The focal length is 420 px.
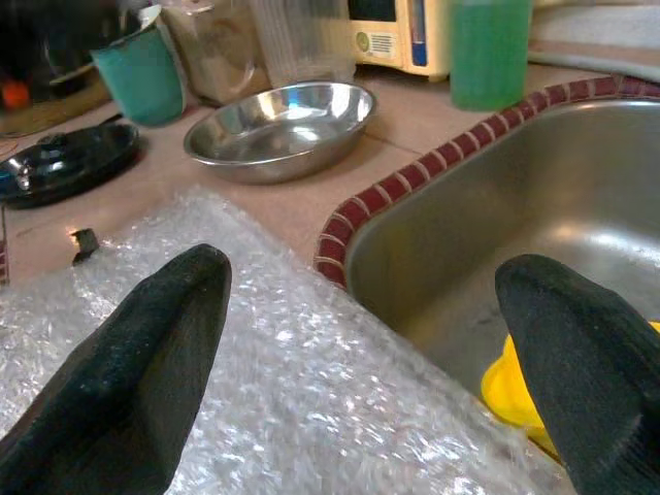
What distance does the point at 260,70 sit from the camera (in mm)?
446

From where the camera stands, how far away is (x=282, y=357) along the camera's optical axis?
0.16m

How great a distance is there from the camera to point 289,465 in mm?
130

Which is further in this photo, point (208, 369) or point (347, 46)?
point (347, 46)

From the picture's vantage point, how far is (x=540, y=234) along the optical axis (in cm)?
39.7

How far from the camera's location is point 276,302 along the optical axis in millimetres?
190

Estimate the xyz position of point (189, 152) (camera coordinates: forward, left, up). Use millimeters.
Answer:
(328, 114, 72)

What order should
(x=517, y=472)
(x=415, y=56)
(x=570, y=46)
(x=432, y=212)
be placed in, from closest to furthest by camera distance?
(x=517, y=472), (x=432, y=212), (x=415, y=56), (x=570, y=46)

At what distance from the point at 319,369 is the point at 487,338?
24.5cm

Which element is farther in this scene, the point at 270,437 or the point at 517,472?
the point at 270,437

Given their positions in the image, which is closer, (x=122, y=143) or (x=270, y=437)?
(x=270, y=437)

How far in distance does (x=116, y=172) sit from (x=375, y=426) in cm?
36.4

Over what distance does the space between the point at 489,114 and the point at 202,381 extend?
33.3cm

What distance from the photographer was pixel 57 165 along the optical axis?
396 millimetres

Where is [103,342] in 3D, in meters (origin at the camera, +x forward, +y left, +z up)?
(0.062, 0.035, -0.015)

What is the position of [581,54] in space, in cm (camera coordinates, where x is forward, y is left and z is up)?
(40.2, -24.5, 18.5)

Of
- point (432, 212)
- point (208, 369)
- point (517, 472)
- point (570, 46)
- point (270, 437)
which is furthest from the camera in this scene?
point (570, 46)

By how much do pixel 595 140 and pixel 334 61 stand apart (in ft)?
0.83

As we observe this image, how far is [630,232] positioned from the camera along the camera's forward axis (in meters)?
0.38

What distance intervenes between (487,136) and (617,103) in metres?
0.12

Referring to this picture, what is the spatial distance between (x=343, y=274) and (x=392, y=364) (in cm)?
9.4

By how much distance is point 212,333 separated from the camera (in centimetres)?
8.7

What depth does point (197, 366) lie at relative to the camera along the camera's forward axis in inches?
3.07
